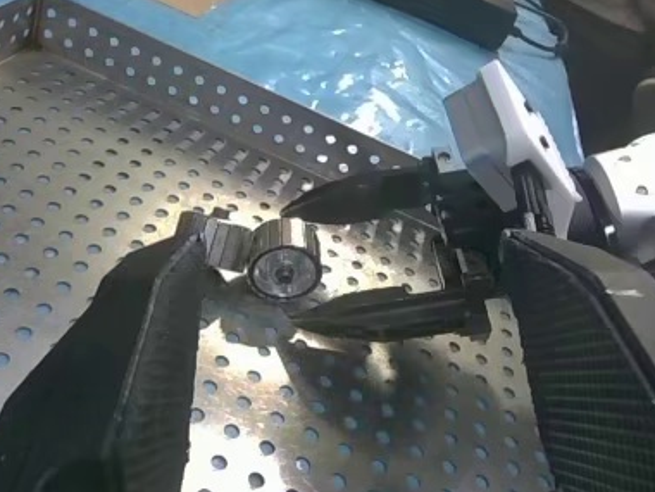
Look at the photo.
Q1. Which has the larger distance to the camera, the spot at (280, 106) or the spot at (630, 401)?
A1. spot at (280, 106)

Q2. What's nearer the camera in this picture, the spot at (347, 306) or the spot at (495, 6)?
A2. spot at (347, 306)

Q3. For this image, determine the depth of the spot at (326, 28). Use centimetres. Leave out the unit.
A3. 61.3

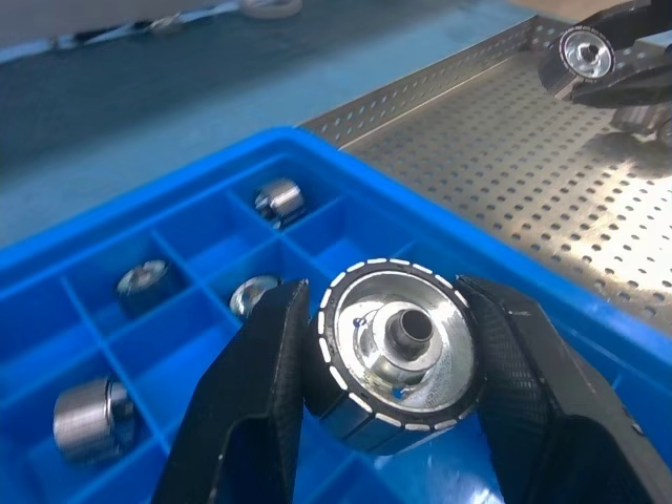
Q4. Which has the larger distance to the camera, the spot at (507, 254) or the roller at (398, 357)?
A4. spot at (507, 254)

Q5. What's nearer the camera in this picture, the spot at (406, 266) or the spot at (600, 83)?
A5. spot at (406, 266)

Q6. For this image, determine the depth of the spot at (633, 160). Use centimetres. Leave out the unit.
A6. 35.0

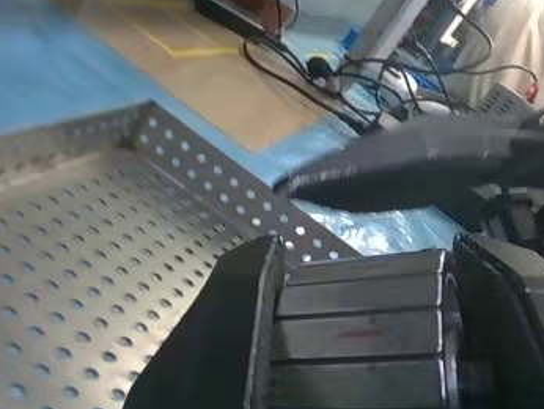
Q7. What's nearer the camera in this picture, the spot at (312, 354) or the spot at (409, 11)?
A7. spot at (312, 354)

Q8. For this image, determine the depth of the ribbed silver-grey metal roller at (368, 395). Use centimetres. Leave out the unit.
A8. 7.5

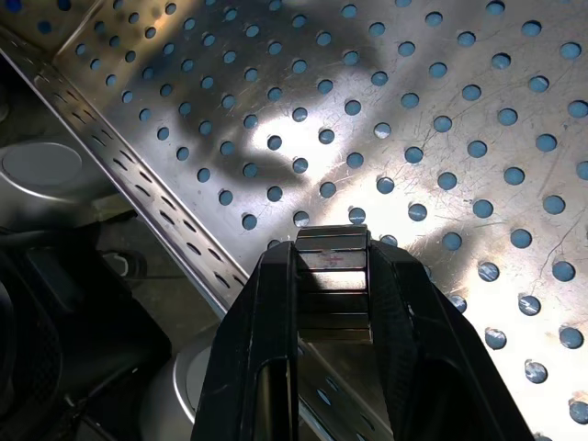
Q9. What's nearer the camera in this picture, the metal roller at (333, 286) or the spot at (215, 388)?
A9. spot at (215, 388)

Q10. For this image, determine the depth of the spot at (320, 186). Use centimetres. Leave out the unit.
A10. 14.7

